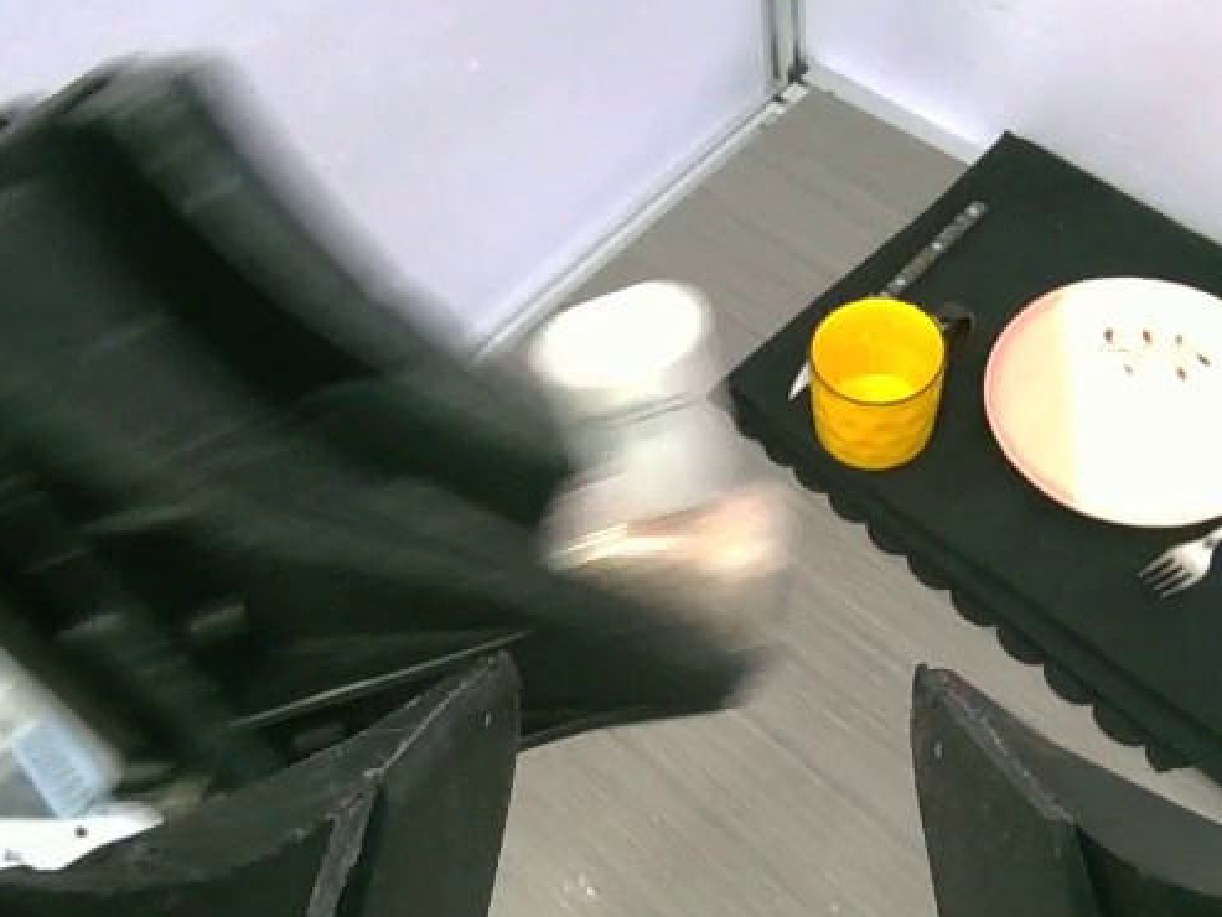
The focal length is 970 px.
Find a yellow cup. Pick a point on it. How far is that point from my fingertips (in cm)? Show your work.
Where the fingertips would meet: pixel (711, 686), depth: about 14.9 cm
Yellow cup: pixel (878, 353), depth: about 67.0 cm
Ahead = object depth - fingertip depth = 67.0 - 14.9 = 52.1 cm
Right of the fingertips: about 10.5 cm
Down from the fingertips: about -16.7 cm
Straight-line distance = sqrt(ahead^2 + right^2 + down^2) = sqrt(52.1^2 + 10.5^2 + (-16.7)^2) = 55.7 cm
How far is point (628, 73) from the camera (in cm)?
78.4
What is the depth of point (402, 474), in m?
0.166
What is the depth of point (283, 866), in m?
0.073
